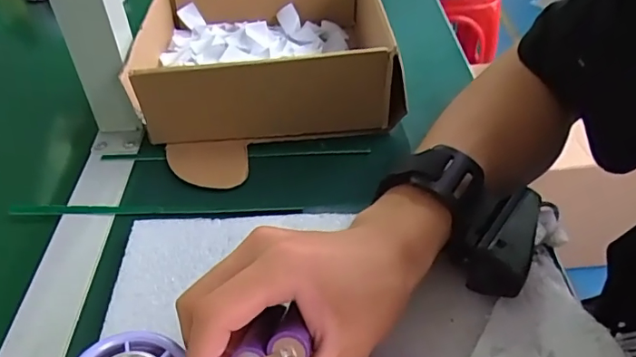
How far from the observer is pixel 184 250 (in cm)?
32.5

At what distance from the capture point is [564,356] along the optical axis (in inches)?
10.53

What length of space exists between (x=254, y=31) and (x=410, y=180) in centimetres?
26.7

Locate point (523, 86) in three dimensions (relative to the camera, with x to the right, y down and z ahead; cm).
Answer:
(13.4, -6.0, 35.4)

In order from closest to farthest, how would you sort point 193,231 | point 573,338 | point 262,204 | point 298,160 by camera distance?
point 573,338
point 193,231
point 262,204
point 298,160

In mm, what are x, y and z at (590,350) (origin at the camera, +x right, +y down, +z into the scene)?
(140, 90, 270)

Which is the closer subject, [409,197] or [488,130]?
[409,197]

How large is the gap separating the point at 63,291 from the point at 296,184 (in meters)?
0.179

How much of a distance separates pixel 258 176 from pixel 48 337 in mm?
184

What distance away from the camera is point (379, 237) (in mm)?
260

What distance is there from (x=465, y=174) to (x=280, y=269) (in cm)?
13.8

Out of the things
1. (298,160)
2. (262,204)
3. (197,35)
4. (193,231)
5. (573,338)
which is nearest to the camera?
(573,338)

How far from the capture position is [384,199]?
12.07 inches

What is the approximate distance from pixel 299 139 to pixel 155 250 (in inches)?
6.30

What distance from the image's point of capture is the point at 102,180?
0.400 m

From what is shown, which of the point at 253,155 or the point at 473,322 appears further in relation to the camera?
the point at 253,155

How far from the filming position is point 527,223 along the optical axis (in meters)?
0.303

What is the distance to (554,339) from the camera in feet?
0.902

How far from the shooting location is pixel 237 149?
0.430 metres

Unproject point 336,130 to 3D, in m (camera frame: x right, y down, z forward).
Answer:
(0.014, -0.039, 0.431)

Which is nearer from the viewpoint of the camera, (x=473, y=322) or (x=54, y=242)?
(x=473, y=322)

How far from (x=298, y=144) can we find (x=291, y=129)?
0.045 ft

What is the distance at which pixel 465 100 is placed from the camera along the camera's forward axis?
0.373 metres
